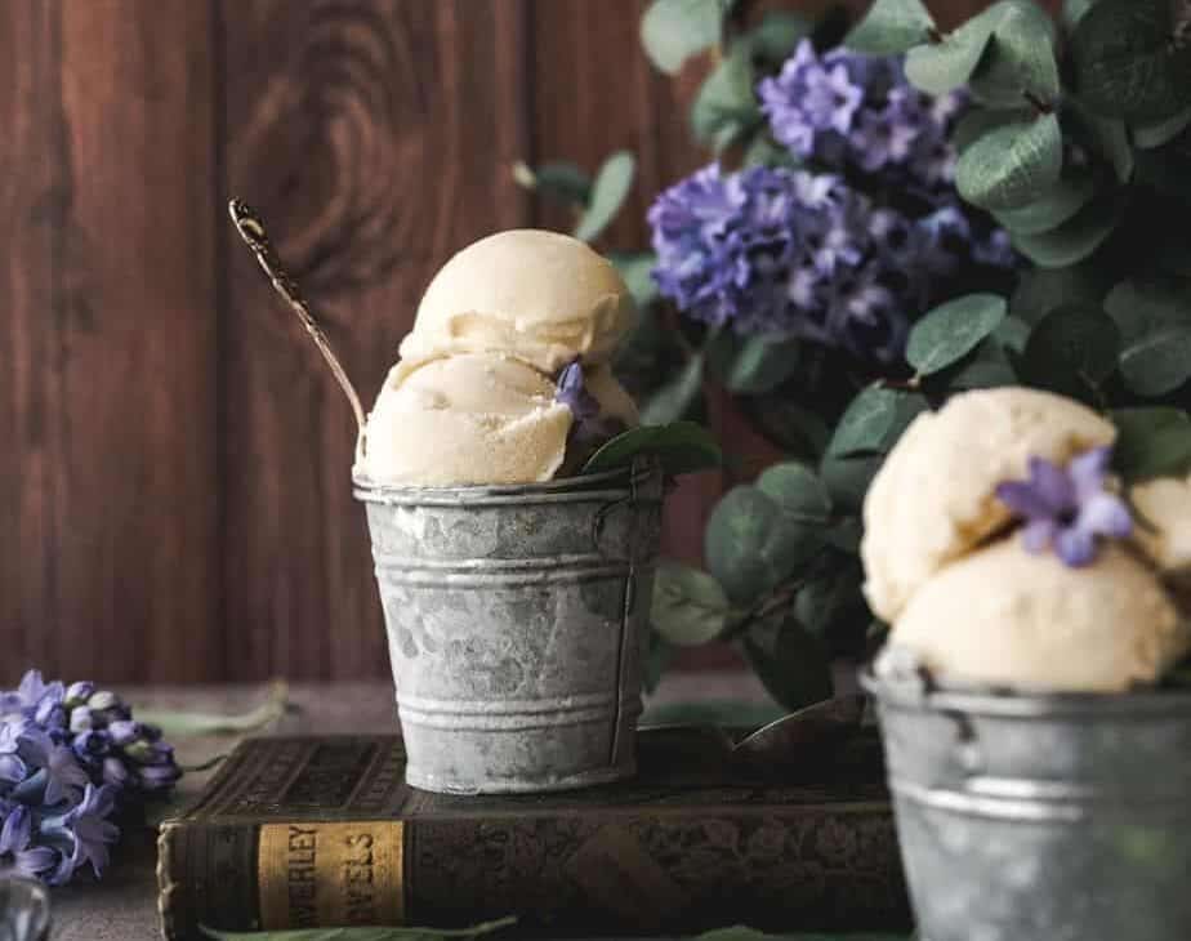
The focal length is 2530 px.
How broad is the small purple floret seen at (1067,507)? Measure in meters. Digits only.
0.026

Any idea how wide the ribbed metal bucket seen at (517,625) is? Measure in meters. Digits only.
0.072

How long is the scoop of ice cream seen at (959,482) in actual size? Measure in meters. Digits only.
0.050

